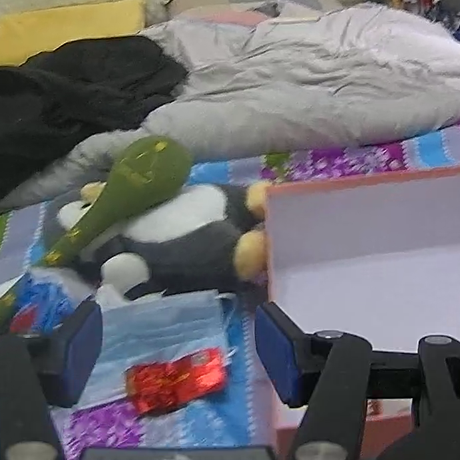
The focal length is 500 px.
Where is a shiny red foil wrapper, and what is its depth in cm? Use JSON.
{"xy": [177, 379], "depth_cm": 47.5}
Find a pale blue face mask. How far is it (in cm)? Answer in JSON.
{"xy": [164, 326], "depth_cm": 51.0}
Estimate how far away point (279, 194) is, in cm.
58.0
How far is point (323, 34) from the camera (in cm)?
123.8
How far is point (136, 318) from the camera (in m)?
0.507
